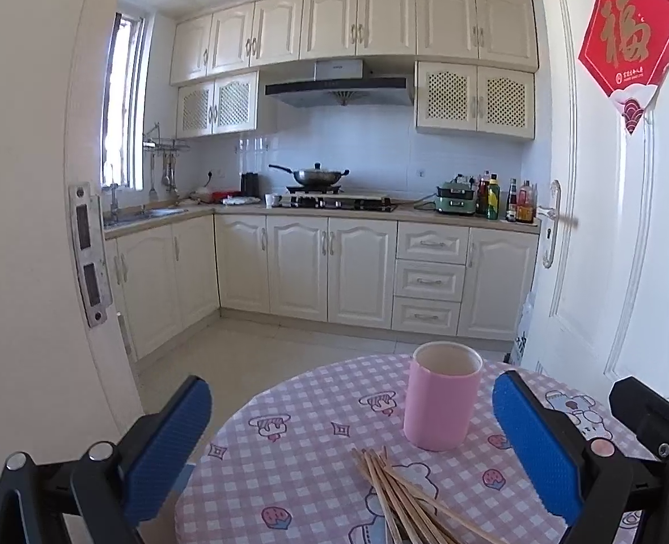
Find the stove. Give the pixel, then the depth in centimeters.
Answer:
[336, 202], 211.1 centimeters

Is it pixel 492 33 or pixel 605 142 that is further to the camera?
pixel 492 33

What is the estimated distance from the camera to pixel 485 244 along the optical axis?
5.854 ft

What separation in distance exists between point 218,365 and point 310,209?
1.023 metres

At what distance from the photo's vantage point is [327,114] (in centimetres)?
234.6

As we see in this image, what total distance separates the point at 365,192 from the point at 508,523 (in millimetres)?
2315

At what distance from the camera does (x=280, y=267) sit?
2.175 metres

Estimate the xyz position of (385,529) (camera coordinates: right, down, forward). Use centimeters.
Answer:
(4.3, 23.4, 25.3)

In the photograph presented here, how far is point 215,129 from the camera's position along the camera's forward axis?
2330mm

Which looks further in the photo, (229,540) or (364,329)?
(364,329)

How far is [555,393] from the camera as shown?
42.9 cm

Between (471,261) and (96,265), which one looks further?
(471,261)

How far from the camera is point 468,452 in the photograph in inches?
13.55

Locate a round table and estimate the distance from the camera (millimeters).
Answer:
(293, 500), 289 millimeters

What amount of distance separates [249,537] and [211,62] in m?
2.665

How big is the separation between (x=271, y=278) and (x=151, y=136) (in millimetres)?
1387

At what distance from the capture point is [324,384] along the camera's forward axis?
0.494 metres

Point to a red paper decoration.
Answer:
(633,34)

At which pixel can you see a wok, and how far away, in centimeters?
(319, 174), 217.0 centimeters

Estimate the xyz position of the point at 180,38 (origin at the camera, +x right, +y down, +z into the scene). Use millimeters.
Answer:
(-1223, -1807, 2087)

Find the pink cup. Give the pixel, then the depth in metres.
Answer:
[441, 397], 0.333 metres

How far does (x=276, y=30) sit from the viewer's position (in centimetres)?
189.7
